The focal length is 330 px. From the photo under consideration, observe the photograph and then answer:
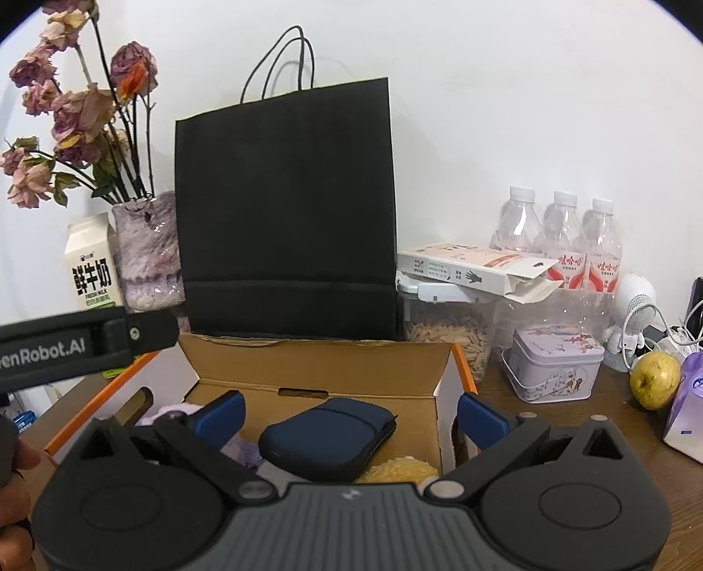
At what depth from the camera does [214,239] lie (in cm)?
33.3

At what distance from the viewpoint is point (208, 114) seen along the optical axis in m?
0.283

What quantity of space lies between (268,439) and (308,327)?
0.540ft

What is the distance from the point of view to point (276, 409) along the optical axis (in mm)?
336

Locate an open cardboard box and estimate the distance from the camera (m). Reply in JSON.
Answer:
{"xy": [324, 364], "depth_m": 0.341}

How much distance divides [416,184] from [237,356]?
0.301 m

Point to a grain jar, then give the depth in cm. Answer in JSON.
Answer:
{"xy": [448, 318], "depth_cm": 33.6}

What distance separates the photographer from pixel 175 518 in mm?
43

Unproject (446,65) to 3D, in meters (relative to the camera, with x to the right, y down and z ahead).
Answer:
(0.118, -0.317, 0.309)

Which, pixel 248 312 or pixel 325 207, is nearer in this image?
pixel 325 207

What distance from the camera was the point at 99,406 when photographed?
0.226 metres

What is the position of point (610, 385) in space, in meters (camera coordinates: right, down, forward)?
(0.333, 0.089, 0.319)

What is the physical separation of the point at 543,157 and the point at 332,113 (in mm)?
276

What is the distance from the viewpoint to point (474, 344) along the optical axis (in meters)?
0.341

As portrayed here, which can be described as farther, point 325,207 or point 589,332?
point 589,332

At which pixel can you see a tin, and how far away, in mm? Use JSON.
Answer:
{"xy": [556, 368], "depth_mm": 295}

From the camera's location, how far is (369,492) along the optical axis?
2.15 inches

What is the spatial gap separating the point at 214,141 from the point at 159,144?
21.5 cm

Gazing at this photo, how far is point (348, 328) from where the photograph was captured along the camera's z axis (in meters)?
0.340

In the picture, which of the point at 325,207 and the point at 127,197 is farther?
the point at 127,197

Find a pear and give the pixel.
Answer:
(654, 379)

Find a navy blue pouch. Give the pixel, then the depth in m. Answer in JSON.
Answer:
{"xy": [327, 434], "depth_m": 0.209}
